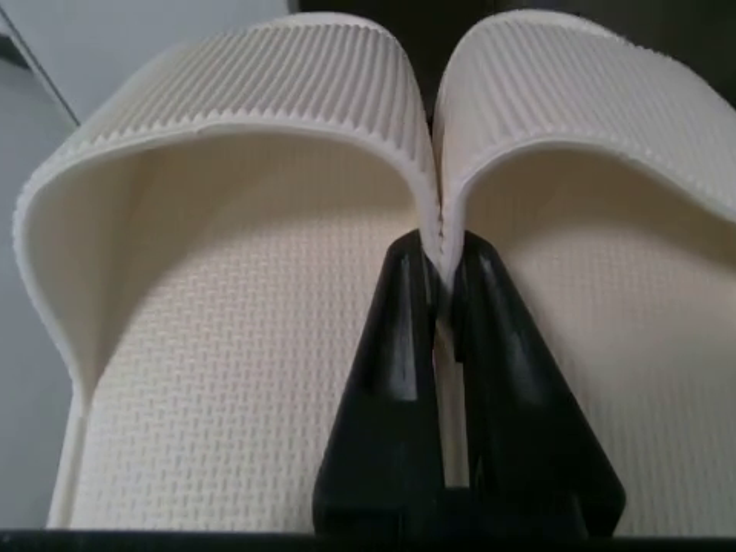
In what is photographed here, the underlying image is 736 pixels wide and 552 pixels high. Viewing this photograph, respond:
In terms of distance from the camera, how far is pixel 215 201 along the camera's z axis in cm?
22.5

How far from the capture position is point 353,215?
8.46 inches

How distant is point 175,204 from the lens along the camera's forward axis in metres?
0.215

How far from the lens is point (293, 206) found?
8.74 inches

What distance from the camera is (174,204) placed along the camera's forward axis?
0.215 m

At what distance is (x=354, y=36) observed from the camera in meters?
0.205

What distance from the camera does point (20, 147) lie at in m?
1.046

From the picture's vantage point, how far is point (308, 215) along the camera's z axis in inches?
8.68
